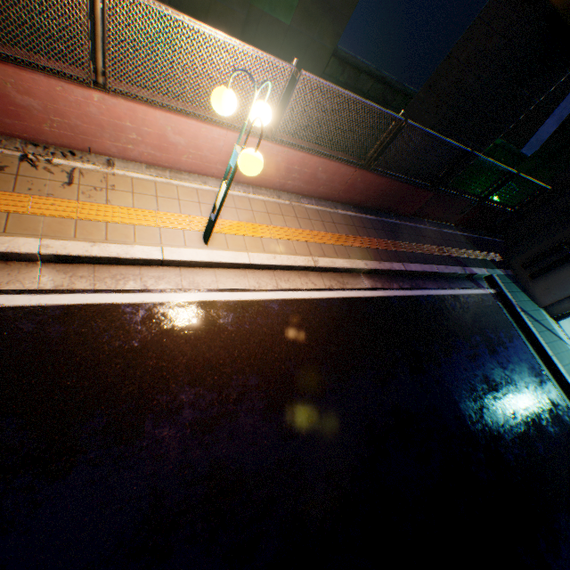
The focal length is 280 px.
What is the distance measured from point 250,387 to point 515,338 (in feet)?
26.7

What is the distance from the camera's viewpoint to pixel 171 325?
3.87 meters

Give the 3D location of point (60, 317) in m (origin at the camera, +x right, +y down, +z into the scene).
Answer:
(-2.63, 0.38, 3.33)

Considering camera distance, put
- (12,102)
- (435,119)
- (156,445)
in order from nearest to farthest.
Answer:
(156,445) → (12,102) → (435,119)

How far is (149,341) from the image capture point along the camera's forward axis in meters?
3.63

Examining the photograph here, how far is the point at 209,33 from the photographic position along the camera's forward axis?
11.8 ft

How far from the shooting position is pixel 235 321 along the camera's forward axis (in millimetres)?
4348

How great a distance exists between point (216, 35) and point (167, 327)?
12.6 feet

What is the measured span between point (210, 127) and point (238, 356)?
3.68 meters

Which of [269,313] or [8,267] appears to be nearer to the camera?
[8,267]

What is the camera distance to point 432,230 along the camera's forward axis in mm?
8992

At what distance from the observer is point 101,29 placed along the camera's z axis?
3418 millimetres

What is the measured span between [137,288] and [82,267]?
705 mm

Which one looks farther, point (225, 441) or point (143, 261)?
point (143, 261)

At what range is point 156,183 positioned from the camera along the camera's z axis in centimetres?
484

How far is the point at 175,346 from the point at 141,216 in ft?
6.78

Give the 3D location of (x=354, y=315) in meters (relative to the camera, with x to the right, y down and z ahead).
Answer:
(1.35, 0.60, 5.59)

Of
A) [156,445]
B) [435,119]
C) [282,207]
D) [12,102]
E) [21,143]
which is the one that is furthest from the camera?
[435,119]

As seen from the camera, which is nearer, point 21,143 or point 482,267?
point 21,143

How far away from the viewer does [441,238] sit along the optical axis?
897cm

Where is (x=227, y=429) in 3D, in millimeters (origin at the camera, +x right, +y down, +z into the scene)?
(-704, 1774, 3494)

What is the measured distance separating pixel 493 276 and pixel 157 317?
10065 mm

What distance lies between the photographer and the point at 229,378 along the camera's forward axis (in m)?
3.84
